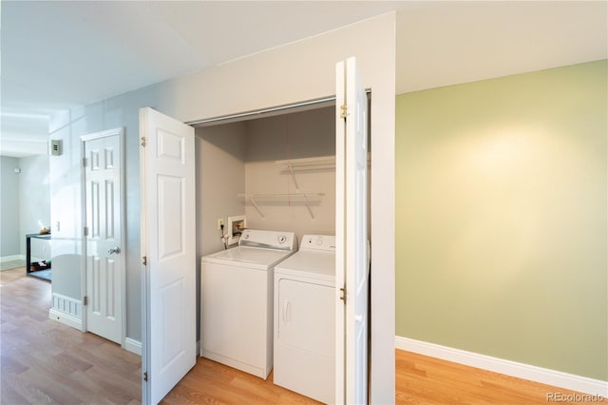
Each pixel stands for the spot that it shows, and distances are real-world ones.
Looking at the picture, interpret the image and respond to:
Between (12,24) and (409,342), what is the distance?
11.9 ft

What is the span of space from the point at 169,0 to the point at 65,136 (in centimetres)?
251

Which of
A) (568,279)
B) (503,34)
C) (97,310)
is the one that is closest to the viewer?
(503,34)

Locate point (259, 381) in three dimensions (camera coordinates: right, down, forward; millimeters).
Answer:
(-348, 1409, 1695)

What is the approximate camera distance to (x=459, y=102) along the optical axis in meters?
1.90

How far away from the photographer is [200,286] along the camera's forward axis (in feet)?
6.43

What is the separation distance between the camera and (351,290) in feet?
2.63

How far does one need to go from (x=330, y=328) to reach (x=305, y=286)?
0.32 metres

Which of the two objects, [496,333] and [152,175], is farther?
[496,333]

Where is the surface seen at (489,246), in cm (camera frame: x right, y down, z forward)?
(156, 37, 181)

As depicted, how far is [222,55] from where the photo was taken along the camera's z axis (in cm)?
153

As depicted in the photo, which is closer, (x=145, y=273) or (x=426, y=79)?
(x=145, y=273)

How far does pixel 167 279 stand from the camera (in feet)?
5.04

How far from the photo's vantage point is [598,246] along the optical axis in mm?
1563

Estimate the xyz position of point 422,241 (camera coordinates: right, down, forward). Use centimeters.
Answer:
(111, 36, 203)

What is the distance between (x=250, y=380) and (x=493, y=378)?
1.95 m

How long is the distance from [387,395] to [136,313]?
2201mm

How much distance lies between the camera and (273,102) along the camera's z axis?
4.71 feet

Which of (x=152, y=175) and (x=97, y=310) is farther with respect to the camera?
(x=97, y=310)

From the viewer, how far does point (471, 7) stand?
3.76 ft

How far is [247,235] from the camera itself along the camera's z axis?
2.39 meters

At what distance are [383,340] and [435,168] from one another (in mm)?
1542

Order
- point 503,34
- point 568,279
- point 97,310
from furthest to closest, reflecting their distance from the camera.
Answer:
point 97,310, point 568,279, point 503,34
